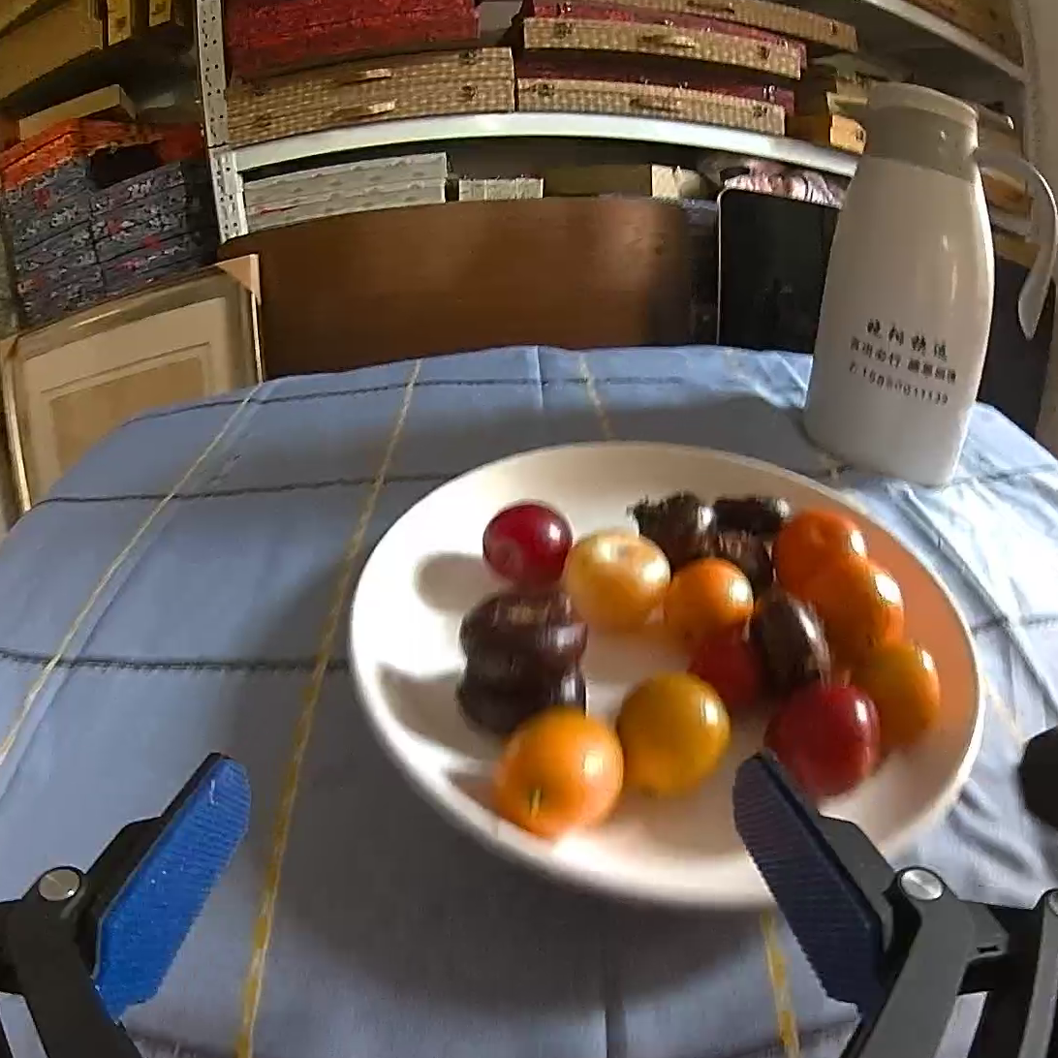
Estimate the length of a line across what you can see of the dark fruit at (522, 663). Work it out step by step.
True span ≈ 3.7 cm
Edges: (464, 662), (581, 664)
Apparent span = sqrt((581 - 464)^2 + (664 - 662)^2) = 117 px
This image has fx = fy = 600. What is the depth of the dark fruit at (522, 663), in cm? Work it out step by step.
Depth = focal length * true span / apparent span = 600 * 3.7 / 117 = 19.0 cm
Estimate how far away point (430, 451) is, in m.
0.405
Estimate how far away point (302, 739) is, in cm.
21.8
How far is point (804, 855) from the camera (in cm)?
7.8
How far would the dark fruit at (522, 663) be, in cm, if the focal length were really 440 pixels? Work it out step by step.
Depth = focal length * true span / apparent span = 440 * 3.7 / 117 = 13.9 cm
